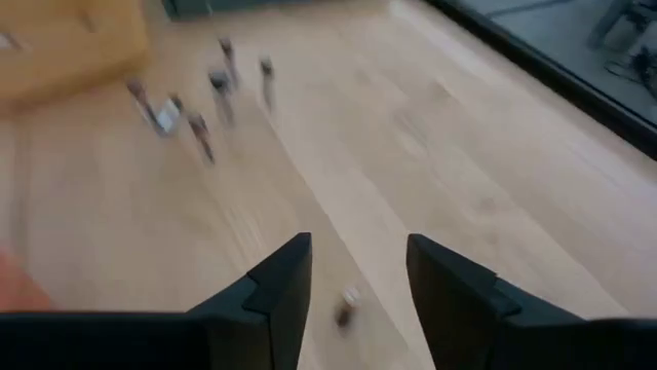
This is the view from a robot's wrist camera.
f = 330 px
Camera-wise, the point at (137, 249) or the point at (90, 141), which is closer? point at (137, 249)
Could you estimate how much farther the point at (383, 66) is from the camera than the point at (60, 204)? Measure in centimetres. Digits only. 13.7
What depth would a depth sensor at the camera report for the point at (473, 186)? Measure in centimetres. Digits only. 27.1
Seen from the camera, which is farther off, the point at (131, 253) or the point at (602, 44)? point at (602, 44)
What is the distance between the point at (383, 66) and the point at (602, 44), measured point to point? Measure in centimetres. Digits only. 268.7
